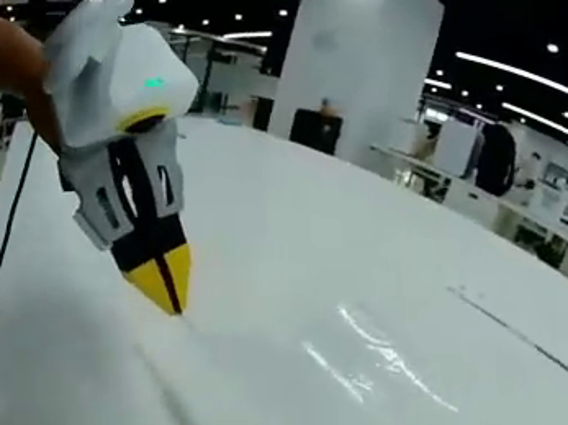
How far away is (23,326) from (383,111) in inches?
100.74

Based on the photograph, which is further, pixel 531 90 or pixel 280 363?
pixel 531 90

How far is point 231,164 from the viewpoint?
2.933 feet

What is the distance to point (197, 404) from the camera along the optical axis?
215mm

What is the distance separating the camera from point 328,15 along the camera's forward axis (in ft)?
7.658

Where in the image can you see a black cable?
[10,221]

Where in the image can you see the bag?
[372,350]

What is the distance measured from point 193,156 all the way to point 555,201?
6.620 ft

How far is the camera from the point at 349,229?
2.094 ft

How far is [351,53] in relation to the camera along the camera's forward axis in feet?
7.370

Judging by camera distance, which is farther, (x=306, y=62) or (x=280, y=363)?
(x=306, y=62)

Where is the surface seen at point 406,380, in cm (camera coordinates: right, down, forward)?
(11.6, 15.6, 28.4)

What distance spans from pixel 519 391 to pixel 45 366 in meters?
0.473

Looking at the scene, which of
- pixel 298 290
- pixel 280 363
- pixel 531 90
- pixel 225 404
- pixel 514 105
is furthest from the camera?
pixel 514 105

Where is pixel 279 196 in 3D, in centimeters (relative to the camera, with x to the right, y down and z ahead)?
(-1.0, -3.2, 71.7)

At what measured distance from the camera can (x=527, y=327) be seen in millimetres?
434

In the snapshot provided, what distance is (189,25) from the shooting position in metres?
4.807

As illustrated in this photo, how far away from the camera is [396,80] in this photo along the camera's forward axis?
7.857 feet

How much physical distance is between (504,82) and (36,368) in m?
5.132
